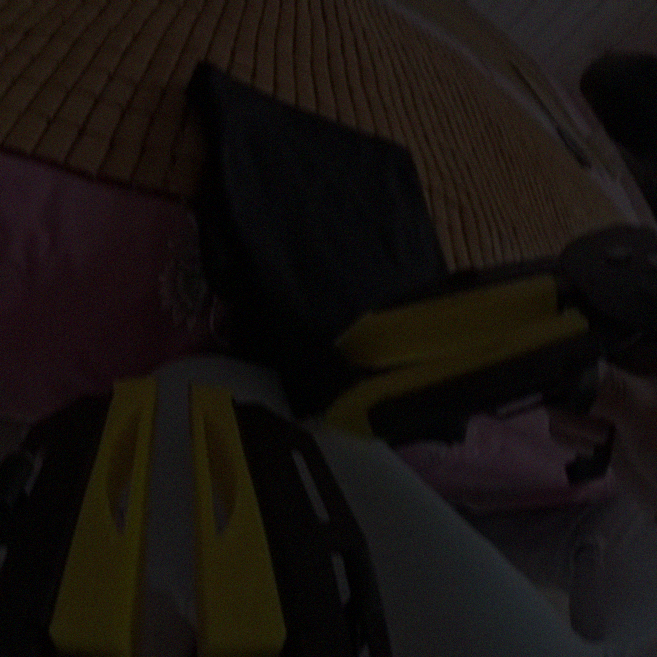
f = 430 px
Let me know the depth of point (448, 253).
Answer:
480 mm.
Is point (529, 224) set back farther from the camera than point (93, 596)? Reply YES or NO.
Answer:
YES.
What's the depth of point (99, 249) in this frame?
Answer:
255 mm.
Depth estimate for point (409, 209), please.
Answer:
442 mm.
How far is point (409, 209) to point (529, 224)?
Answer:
366 mm.
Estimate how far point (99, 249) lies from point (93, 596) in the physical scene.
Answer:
252 mm.
